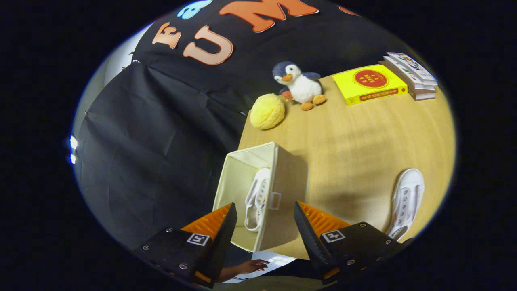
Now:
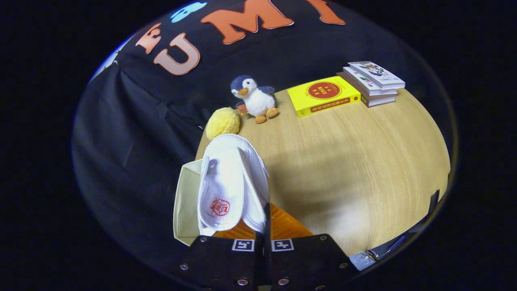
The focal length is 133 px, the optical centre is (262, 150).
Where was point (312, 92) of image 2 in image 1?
[359, 80]
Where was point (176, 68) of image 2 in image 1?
[210, 58]
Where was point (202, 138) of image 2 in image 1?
[246, 125]
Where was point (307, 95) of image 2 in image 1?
[354, 83]
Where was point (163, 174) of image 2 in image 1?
[205, 160]
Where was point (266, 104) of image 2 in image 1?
[312, 91]
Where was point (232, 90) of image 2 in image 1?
[275, 77]
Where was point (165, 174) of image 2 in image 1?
[208, 160]
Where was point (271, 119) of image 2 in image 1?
[318, 105]
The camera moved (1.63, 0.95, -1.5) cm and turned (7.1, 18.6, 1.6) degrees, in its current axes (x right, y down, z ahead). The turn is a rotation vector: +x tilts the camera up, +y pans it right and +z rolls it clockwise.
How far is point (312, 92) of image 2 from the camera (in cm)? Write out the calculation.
In image 1: (359, 80)
Lens distortion: too large to triangulate
Estimated depth ~ 44.7 cm
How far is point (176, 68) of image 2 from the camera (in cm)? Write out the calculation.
In image 1: (210, 58)
Lens distortion: too large to triangulate
Estimated depth ~ 52.0 cm
